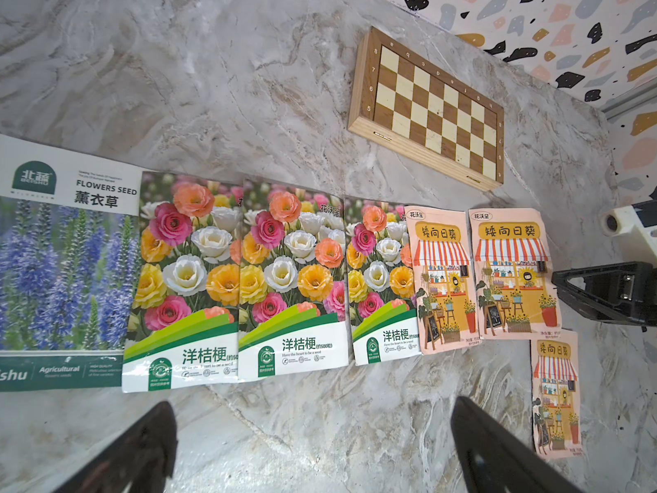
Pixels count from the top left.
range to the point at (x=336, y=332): 11.3 inches
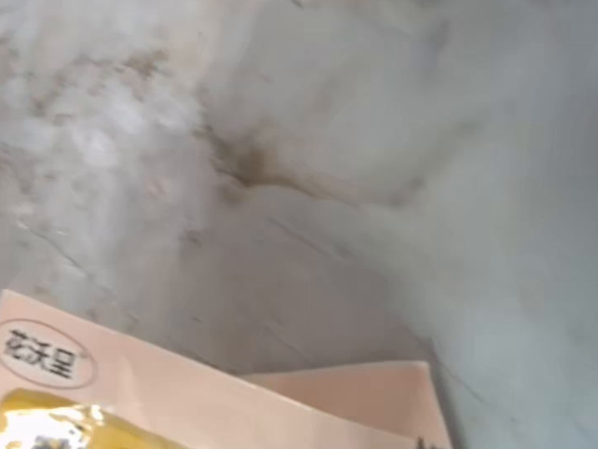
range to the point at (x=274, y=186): 7.5 inches
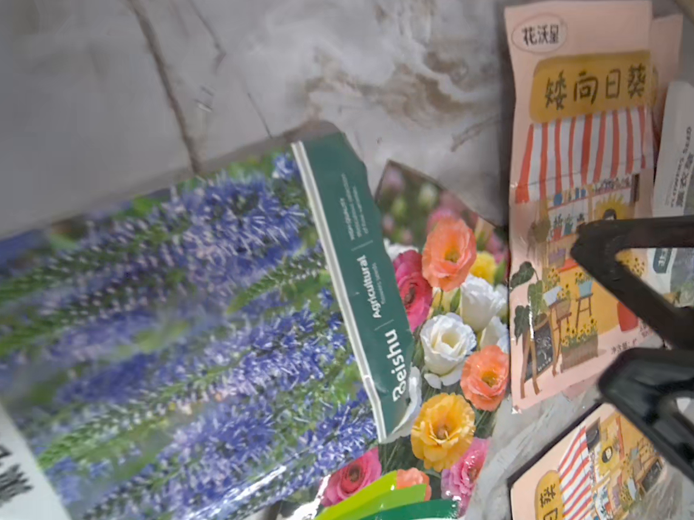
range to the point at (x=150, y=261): 4.6 inches
